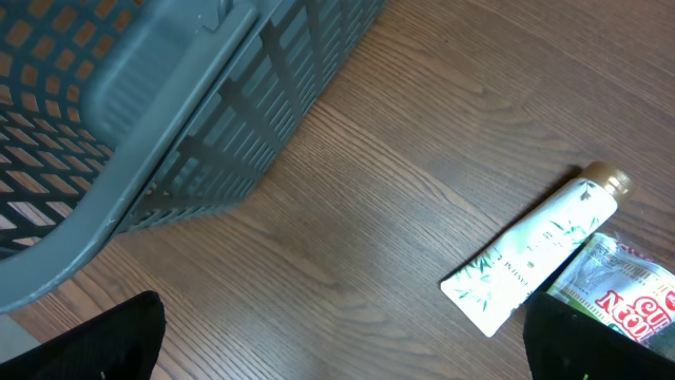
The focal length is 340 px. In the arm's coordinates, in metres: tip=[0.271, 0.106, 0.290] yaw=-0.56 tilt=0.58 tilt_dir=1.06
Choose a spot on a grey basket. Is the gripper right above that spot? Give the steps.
Grey basket: at (179, 83)
Going straight down, the gripper lands at: (345, 252)
Gap right in the image ≈ -0.064 m
Gap up in the image ≈ 0.080 m
Image right, in the arm's axes = (cos(yaw), sin(yaw)) = (cos(-0.56), sin(-0.56)) = (0.847, -0.531)
Image up, in the arm's axes = (-sin(yaw), cos(yaw)) = (0.531, 0.847)
Move = gap right × image right + gap up × image up = -0.064 × (0.847, -0.531) + 0.080 × (0.531, 0.847) = (-0.012, 0.102) m
Goal = tip + move = (0.271, 0.106) + (-0.012, 0.102) = (0.259, 0.208) m
Length of the move = √((-0.012)² + 0.102²) = 0.103 m
Lined up (within 0.02 m)? 0.103 ≥ 0.02, so no
